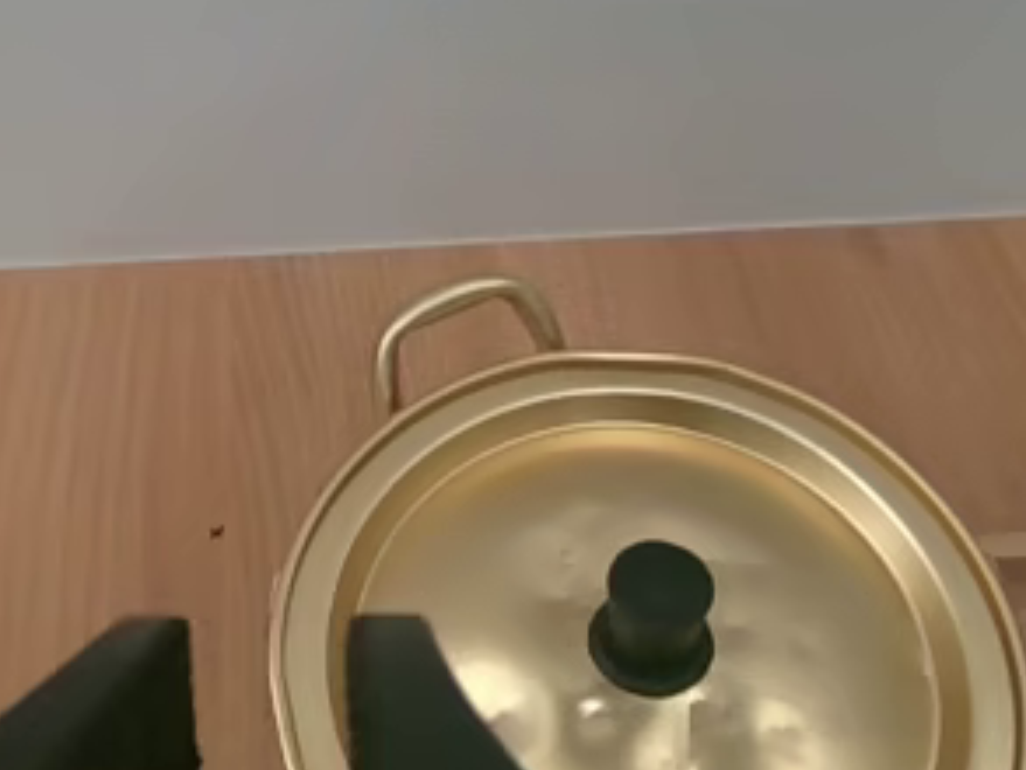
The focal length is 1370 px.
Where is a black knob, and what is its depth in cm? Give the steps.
Pixel: (653, 624)
Endpoints: (651, 540), (651, 698)
Size in the image = 698 - 540 = 158 px
True size ~ 3.5 cm
Distance = focal length * true size / size in the image = 1370 * 3.5 / 158 = 30.3 cm
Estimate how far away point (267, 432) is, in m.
0.443
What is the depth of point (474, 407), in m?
0.353
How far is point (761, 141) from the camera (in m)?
0.466
